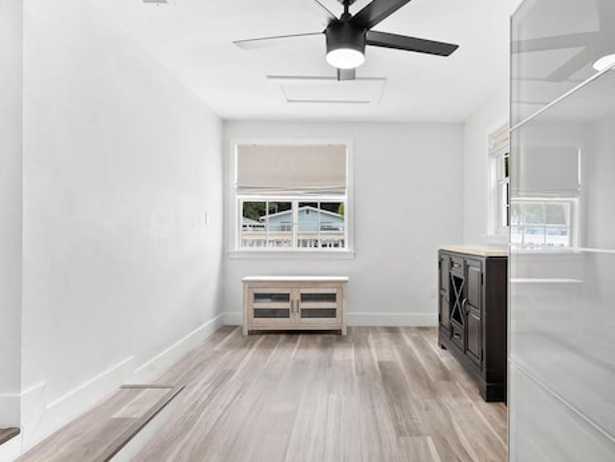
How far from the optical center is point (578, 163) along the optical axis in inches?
58.7

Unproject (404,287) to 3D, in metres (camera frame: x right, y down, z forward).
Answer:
(1.23, 0.71, 5.60)

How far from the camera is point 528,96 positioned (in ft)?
6.15

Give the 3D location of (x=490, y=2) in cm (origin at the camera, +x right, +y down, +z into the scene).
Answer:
(112, -139, 274)

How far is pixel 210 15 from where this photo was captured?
3.07 meters

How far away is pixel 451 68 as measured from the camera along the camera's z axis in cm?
385

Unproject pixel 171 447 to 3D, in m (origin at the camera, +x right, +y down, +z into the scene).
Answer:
(-0.71, 1.15, 2.43)

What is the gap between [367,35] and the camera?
2748mm

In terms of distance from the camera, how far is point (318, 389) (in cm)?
333

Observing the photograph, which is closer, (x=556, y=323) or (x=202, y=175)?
(x=556, y=323)

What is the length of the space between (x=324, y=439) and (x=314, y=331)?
2.80 m

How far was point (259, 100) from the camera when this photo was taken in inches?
193

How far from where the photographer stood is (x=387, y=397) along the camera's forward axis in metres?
3.13

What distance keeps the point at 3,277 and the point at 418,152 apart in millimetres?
4559

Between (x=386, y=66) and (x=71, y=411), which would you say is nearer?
(x=71, y=411)

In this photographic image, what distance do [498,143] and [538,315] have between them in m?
2.93

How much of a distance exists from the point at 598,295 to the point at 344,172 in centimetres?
449

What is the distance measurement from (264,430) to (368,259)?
3.30 m

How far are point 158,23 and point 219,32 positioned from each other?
1.31ft

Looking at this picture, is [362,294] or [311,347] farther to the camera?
[362,294]

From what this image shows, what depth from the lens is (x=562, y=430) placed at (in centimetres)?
154

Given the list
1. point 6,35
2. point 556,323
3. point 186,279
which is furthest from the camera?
point 186,279

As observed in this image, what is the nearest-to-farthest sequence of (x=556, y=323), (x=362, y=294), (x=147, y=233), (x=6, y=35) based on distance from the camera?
(x=556, y=323) → (x=6, y=35) → (x=147, y=233) → (x=362, y=294)
